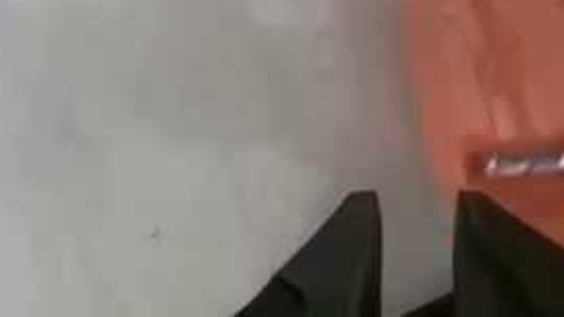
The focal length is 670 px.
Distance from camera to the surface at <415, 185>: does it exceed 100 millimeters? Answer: Yep.
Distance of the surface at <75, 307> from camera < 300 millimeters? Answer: Yep.
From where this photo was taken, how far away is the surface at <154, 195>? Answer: ~209 millimeters.
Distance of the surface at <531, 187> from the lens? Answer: ~221 millimeters.
